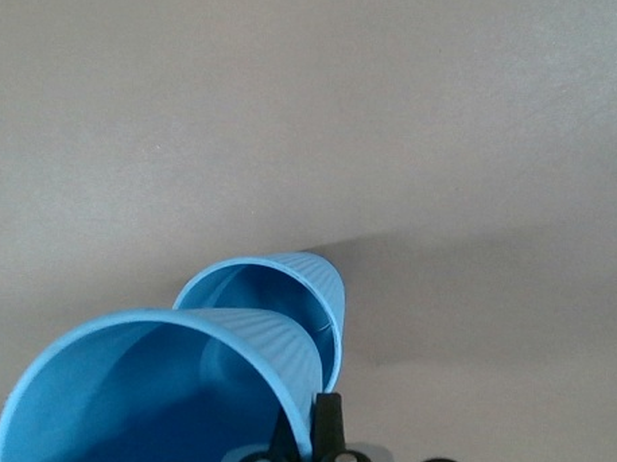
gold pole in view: no
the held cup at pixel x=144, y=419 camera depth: 0.191 m
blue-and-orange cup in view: no
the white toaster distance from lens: not found
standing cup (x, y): x=267, y=292
